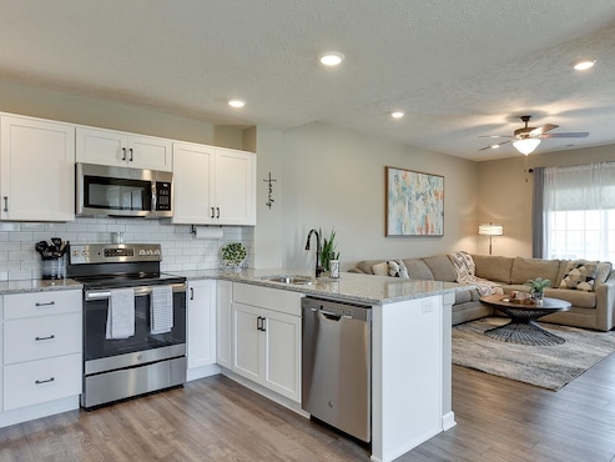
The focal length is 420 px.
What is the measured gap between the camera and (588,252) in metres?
6.49

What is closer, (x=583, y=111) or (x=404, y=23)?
(x=404, y=23)

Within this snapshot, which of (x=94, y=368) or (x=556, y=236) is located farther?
(x=556, y=236)

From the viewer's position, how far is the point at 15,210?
10.2 ft

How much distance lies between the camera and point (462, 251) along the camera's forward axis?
755 centimetres

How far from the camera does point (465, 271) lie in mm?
6900

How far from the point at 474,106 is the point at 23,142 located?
4119 mm

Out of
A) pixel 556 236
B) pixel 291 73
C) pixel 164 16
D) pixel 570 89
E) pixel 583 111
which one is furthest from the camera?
pixel 556 236

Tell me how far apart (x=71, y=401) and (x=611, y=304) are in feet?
19.8

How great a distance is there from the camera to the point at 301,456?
2.42 m

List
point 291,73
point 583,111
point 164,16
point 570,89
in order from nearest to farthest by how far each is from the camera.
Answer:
point 164,16 → point 291,73 → point 570,89 → point 583,111

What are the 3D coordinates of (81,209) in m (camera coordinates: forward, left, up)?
(3.31, 1.72, 0.17)

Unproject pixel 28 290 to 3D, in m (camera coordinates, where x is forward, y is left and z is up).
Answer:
(2.88, 1.84, -0.39)

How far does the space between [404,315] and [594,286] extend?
14.6ft

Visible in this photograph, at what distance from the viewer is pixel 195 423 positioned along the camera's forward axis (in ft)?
9.39

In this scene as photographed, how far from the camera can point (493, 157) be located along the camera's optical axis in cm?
755

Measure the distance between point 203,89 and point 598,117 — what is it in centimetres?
448

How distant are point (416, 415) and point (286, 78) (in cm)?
244

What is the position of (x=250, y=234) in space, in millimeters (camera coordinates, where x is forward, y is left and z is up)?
(4450, 592, -33)

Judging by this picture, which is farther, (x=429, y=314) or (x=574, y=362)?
(x=574, y=362)

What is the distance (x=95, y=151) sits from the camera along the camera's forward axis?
343 centimetres

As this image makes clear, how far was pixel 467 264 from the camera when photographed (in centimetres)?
699

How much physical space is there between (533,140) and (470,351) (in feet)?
7.96
